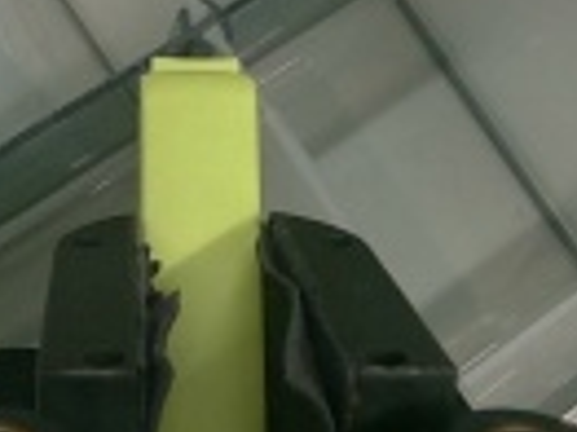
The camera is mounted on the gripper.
- How far is the surface at (407, 160) from where the picture was taken?
- 6.5 inches
- What's the z-distance of the surface at (504, 262) from the camera?
- 6.5 inches
- What's the 3D distance the surface at (407, 160) to the surface at (129, 412)?
- 3.9 inches
- quick q: the surface at (129, 412) farther from cam than the surface at (231, 33)? (yes/no)
- no
- How far away from the viewer does the surface at (191, 271) sit?
- 3.7 inches
- In this photo, does the surface at (380, 178) lie less than 16 inches from the point the shot was taken from? (yes/no)
- yes
- Length of the straight line joining the surface at (231, 33) and the surface at (191, 271)?
- 1.4 inches
- Need depth of the surface at (358, 152) from the camera.
- 6.4 inches
